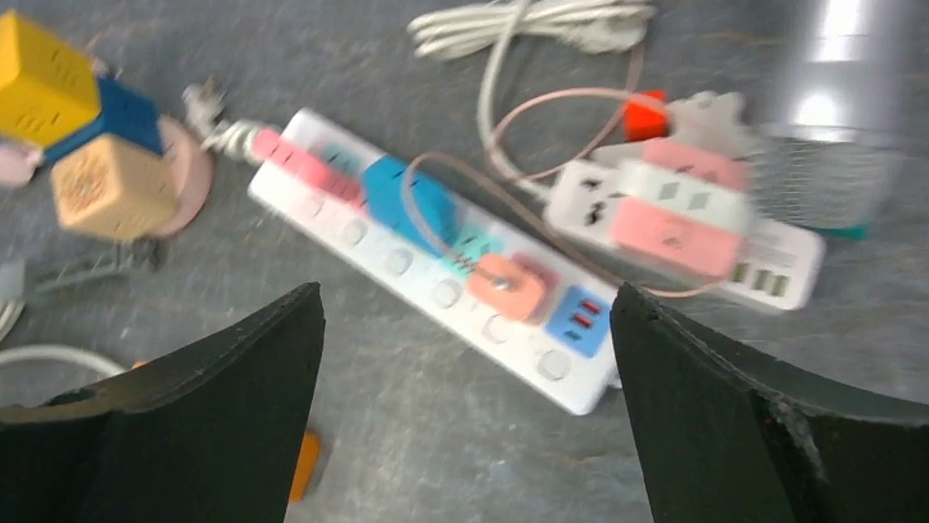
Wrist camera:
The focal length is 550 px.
Q: Which way, left or right, would the white power strip near [556, 356] travel in the picture if someone kicked it straight away from the beige cube near [111, 184]?
(1) left
(2) right
A: 2
Q: Counting the yellow cube near [22, 81] and the white power strip near [556, 356], how many lie further left in the image than the white power strip near [556, 356]: one or none?
(1) none
(2) one
A: 2
Q: Suppose the photo fades out column by column, beginning on the left. Is the beige cube near [111, 184] gone before the middle of the picture?
(1) yes
(2) no
A: 1
Q: Are both of these false from the camera's view: 'the yellow cube near [22, 81] is right of the gripper' and 'the gripper is left of the yellow cube near [22, 81]'?
(1) no
(2) yes
A: 2
Q: If you index the photo as a matrix with rows counted from the top, does the beige cube near [111, 184] sit in a later row than the white power strip near [556, 356]?
(1) no
(2) yes
A: 1
